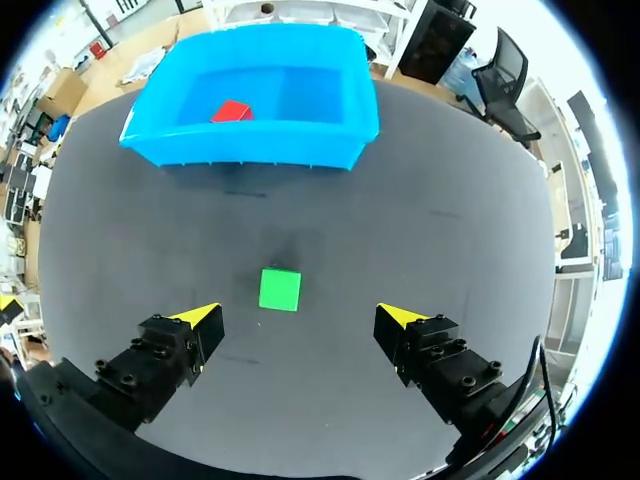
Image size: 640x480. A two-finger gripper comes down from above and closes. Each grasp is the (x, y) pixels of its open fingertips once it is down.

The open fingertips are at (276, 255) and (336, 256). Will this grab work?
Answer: No

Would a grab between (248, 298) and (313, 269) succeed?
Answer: Yes

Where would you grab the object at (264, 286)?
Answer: [[252, 284], [311, 289]]

